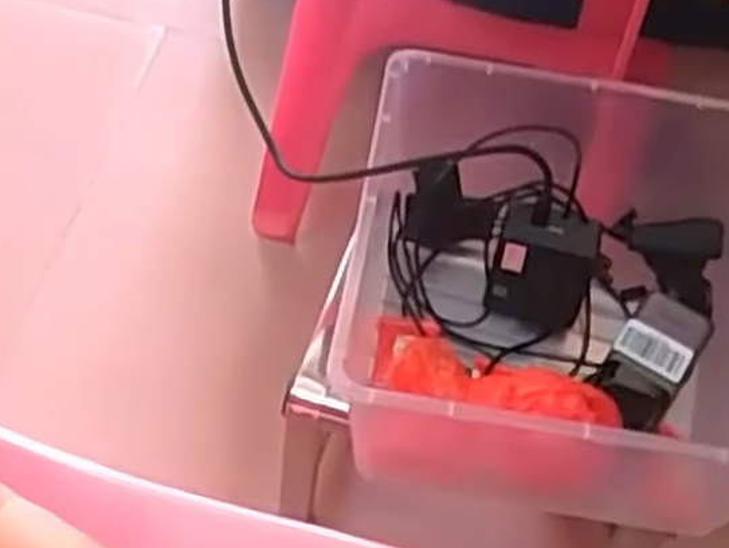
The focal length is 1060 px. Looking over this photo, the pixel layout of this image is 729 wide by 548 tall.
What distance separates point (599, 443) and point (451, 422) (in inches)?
3.34

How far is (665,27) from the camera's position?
2.845 ft

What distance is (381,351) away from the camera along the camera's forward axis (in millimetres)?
795

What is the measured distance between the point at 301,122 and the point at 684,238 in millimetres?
404

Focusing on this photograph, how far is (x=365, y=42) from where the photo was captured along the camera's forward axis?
936mm

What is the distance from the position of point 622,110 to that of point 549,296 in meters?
0.156

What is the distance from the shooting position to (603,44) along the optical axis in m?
0.879

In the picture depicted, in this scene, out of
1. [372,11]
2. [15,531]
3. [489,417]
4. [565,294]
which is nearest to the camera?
[15,531]

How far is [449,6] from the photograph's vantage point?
873 mm

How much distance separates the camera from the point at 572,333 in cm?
82.2

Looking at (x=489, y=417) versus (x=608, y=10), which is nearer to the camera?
(x=489, y=417)

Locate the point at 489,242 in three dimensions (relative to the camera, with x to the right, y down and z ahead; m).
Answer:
(0.100, -0.025, 0.847)

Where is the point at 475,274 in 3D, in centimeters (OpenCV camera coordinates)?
(8.8, 0.1, 84.2)

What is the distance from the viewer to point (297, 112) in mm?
1050

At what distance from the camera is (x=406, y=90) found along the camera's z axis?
2.586 ft

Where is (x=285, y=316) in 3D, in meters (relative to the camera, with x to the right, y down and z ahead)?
(-0.111, 0.060, 1.487)

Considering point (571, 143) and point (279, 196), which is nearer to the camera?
point (571, 143)

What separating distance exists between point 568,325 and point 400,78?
227 mm

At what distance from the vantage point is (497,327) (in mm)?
813

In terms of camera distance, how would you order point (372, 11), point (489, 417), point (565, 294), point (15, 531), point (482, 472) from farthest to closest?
point (372, 11), point (565, 294), point (482, 472), point (489, 417), point (15, 531)

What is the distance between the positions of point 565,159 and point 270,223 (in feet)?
1.326

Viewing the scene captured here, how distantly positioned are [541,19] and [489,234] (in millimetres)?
191

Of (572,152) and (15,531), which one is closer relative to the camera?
(15,531)
